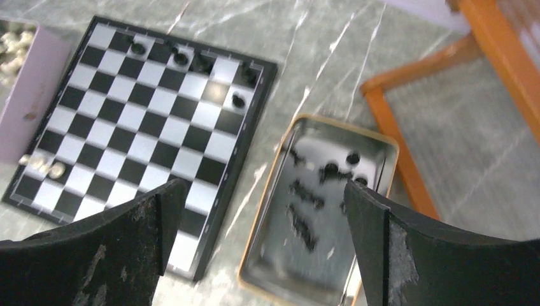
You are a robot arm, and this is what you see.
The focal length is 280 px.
end effector tip to the board at <145, 125> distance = 26.5 cm
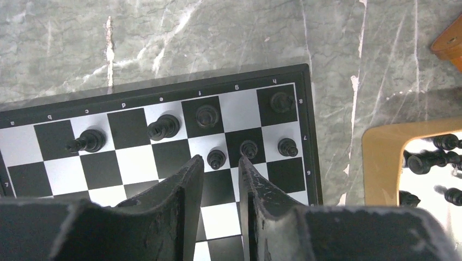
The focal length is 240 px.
end effector tip to the board at <104, 176> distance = 11.9 cm
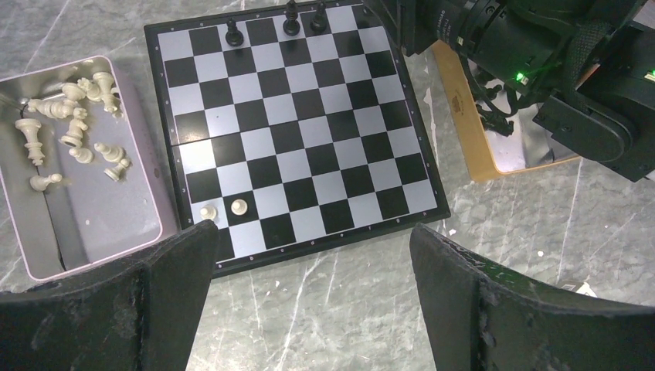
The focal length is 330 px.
end effector tip to the black pawn at <232, 36> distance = 29.7 cm
